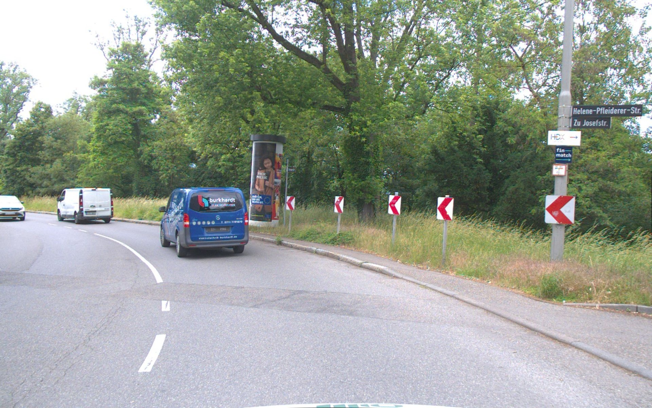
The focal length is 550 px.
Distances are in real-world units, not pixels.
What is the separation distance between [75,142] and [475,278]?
54.8 metres

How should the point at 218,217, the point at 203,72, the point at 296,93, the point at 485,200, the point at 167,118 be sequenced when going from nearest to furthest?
the point at 218,217 → the point at 203,72 → the point at 485,200 → the point at 296,93 → the point at 167,118

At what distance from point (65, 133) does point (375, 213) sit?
147 ft

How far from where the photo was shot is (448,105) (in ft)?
65.1

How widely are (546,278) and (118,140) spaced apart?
4612 cm

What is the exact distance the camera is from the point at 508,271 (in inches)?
412

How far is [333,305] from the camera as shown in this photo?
8.29m

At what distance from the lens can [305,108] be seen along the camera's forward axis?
70.9 ft

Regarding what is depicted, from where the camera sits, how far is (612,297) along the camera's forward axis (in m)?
8.39

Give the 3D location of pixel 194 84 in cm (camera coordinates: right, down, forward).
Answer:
(-506, -408, 2022)

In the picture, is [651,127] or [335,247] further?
[651,127]

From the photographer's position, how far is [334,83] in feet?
72.2

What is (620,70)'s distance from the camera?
95.3ft

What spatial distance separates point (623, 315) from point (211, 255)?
10.9m

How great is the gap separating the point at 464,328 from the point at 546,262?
12.4ft

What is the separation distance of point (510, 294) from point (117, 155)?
42369mm

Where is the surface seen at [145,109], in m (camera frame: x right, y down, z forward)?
(-15.46, -7.24, 45.55)

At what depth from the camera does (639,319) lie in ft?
24.4

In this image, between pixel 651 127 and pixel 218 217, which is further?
pixel 651 127

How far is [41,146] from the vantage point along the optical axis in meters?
56.7

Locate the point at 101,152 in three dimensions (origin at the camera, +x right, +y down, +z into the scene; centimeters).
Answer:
(-1907, -381, 4555)

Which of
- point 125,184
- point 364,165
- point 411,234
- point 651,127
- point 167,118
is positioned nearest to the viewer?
point 411,234

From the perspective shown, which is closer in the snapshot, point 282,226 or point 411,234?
point 411,234
